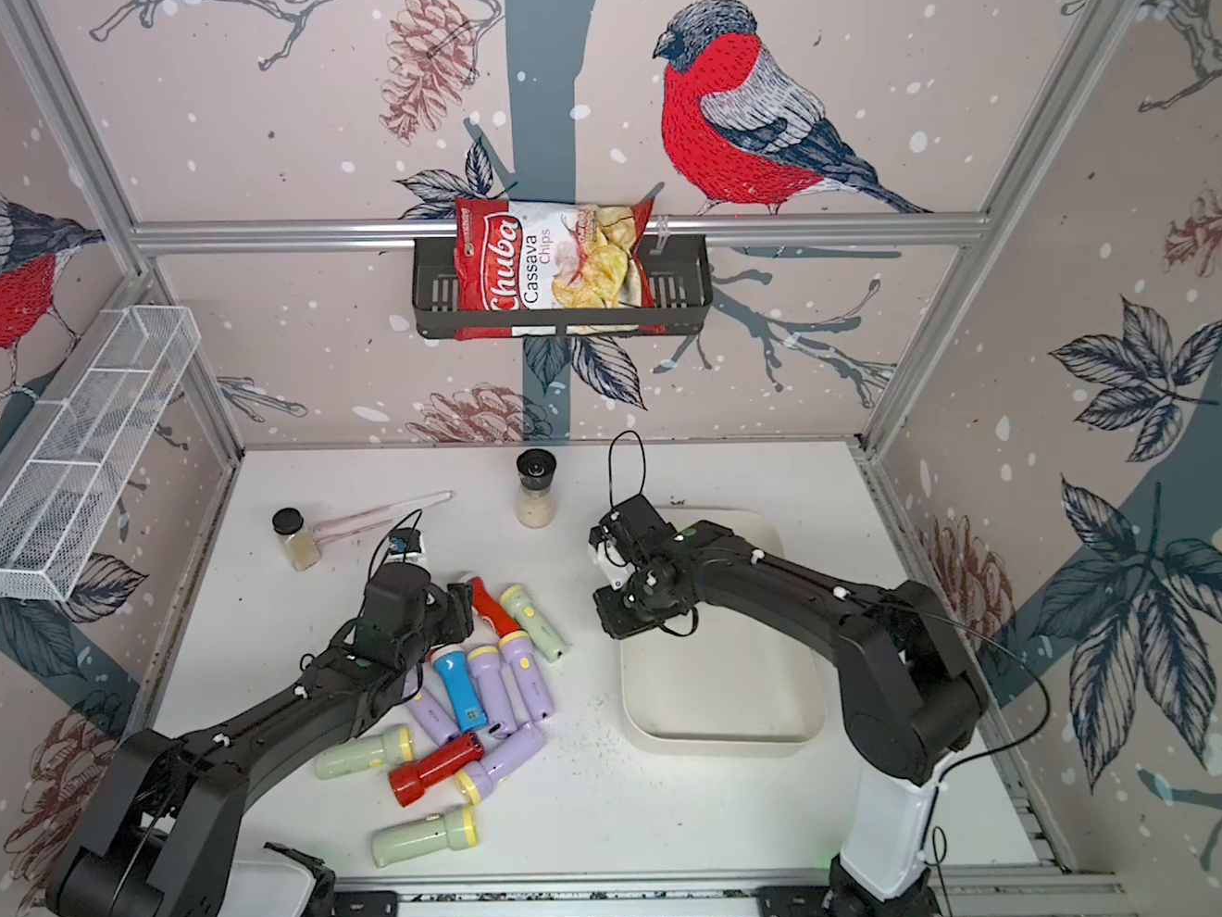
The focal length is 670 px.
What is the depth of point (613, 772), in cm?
85.8
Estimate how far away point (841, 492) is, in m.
1.180
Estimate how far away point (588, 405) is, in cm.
122.3
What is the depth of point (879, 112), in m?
0.864
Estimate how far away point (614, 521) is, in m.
0.789
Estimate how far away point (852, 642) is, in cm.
49.5
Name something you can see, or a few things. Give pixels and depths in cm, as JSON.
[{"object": "glass grinder with black cap", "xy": [536, 506], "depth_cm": 108.4}, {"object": "white wire mesh basket", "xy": [94, 420], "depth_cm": 83.6}, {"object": "small jar with black lid", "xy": [302, 546], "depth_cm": 101.9}, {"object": "red flashlight", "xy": [408, 784], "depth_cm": 81.7}, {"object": "red cassava chips bag", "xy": [510, 253], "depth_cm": 88.4}, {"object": "green flashlight front", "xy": [457, 826], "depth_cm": 78.1}]
